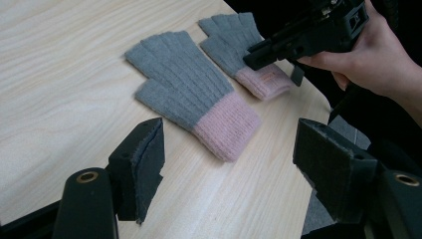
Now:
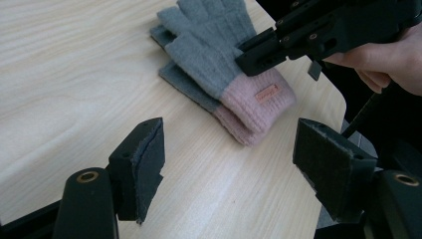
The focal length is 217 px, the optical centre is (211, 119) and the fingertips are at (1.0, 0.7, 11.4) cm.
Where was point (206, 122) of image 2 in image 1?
[185, 141]
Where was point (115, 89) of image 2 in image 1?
[92, 117]
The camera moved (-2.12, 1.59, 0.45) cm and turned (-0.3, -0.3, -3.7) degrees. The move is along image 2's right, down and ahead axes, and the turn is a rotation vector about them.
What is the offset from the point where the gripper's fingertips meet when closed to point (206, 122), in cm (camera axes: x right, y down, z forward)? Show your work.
In image 1: (185, 141)
Lens distortion: small
Corrected for the turn = (185, 141) rotated by (0.3, 0.3, 3.7) degrees = (185, 138)
Shift in x = 185 − 206 = -21 px
Pixels from centre = 185 − 211 = -26 px
Depth = (focal length × move right − pixels from centre × move ahead) ÷ shift = (217 × (-2.12) − (-26) × 0.45) ÷ (-21) = (-460.04 − (-11.7)) ÷ (-21) = -448.34 ÷ (-21) = 21.3 cm
Right of the camera = (x − centre x) × depth ÷ focal length = (206 − 211) × 21.3 ÷ 217 = -0.5 cm
Down from the camera = (y − centre y) × depth ÷ focal length = (122 − 119) × 21.3 ÷ 217 = 0.3 cm
Offset = (right, down, depth) − fingertips = (-0.5, 0.3, 21.3) − (1.0, 0.7, 11.4) = (-1.5, -0.4, 9.9) cm
Is that point where the fingertips would close? no
